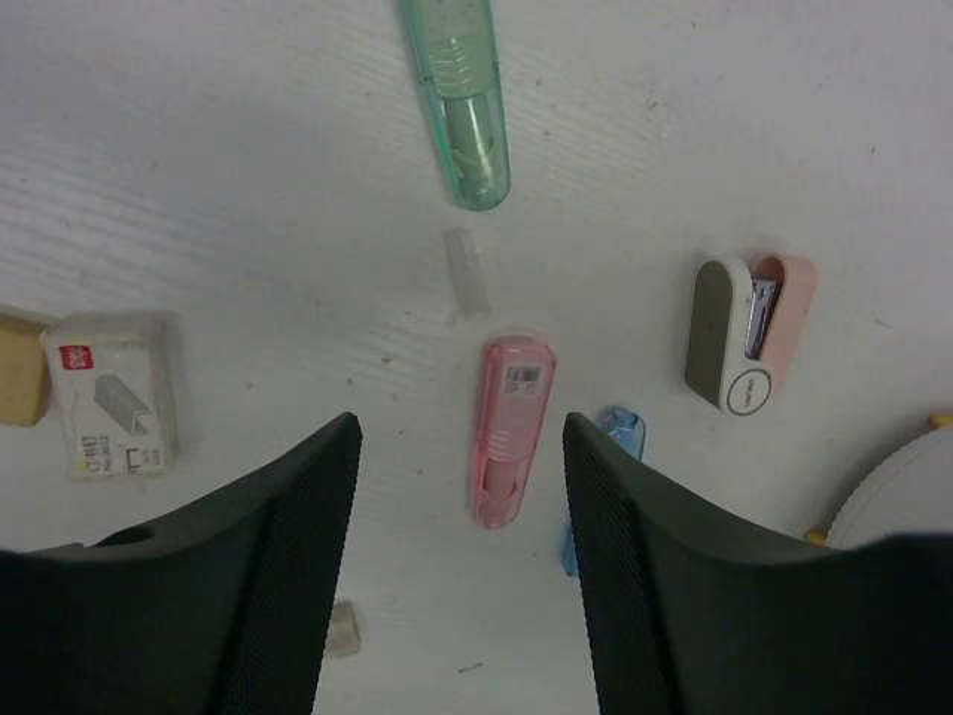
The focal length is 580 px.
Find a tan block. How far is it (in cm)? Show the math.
Pixel: (17, 388)
Endpoints: (25, 318), (25, 426)
Span in pixels = 426 − 318 = 108 px
Real span ≈ 3.5 cm
Distance = focal length × real span / span in pixels = 580 × 3.5 / 108 = 18.8 cm
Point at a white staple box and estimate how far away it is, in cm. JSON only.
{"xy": [110, 392], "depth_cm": 18.5}
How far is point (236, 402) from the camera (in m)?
0.212
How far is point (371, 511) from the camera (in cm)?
24.2
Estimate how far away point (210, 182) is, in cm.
18.3
